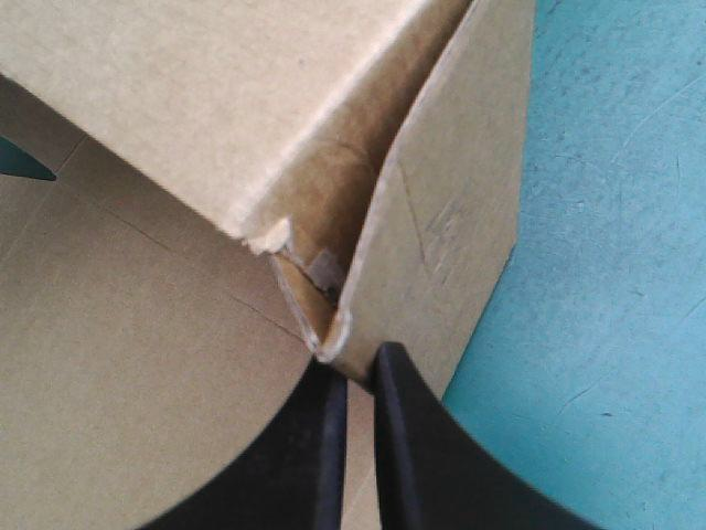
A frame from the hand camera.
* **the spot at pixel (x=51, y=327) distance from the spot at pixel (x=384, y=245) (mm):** 289
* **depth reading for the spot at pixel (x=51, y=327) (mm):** 318
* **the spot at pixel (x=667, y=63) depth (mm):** 277
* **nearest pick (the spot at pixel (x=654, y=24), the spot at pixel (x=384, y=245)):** spot at pixel (x=384, y=245)
